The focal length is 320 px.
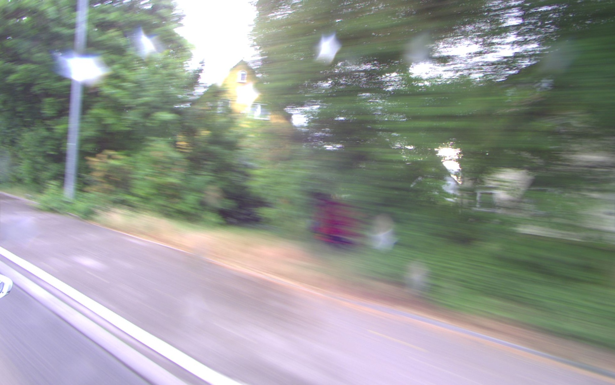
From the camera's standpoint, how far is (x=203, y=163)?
12.0m

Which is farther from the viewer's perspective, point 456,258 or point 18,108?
point 18,108

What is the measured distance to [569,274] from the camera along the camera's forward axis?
148 inches

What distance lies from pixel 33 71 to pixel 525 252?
531 inches

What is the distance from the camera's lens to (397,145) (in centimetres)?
411

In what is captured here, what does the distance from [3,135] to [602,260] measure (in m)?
17.6

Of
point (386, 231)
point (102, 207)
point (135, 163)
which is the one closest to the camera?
point (386, 231)

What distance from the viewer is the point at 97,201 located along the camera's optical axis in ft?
28.2

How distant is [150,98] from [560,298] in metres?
10.4

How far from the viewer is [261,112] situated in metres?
5.65

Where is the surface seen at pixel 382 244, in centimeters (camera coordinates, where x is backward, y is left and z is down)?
(-492, -115, 66)

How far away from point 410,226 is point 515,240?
145cm

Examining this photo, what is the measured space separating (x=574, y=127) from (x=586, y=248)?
1.64 meters

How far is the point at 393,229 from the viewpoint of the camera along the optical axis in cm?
491

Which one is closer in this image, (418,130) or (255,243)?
(418,130)

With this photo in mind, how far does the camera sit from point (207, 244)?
6606 mm

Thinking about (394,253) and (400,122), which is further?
(394,253)

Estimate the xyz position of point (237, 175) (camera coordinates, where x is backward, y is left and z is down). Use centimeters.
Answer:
(-1125, 256, -88)

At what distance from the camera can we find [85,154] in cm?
1046

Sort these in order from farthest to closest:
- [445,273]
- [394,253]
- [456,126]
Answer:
[394,253]
[445,273]
[456,126]

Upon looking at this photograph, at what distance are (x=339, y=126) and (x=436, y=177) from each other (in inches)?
69.6

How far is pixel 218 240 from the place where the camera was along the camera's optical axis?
7.21 meters

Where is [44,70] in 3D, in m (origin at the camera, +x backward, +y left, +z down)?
(-10.06, 8.43, -3.98)
